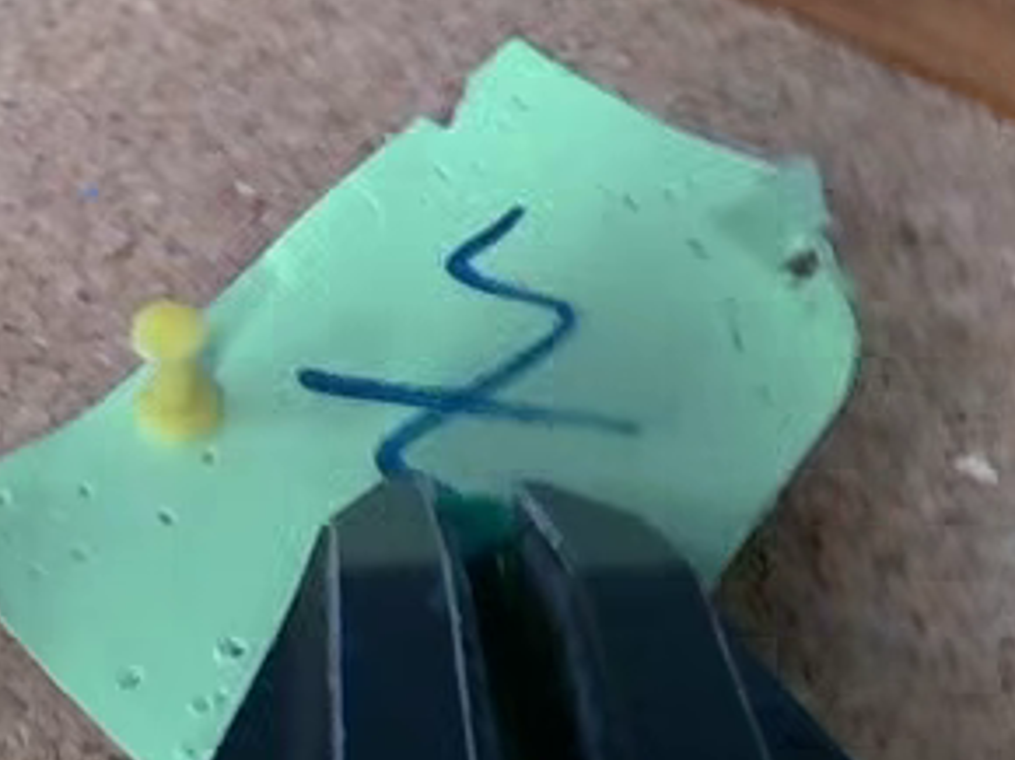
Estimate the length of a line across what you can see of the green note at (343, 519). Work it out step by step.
True size: about 8.0 cm
Opposite edges: (93, 715), (802, 162)
Apparent size = sqrt((802 - 93)^2 + (715 - 162)^2) = 899 px
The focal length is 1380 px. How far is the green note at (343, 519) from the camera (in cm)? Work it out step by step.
Distance = focal length * true size / apparent size = 1380 * 8.0 / 899 = 12.3 cm
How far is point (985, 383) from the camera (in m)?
0.113
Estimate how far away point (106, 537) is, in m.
0.116
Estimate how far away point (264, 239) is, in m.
0.131
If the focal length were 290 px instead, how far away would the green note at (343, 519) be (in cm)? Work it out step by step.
Distance = focal length * true size / apparent size = 290 * 8.0 / 899 = 2.6 cm
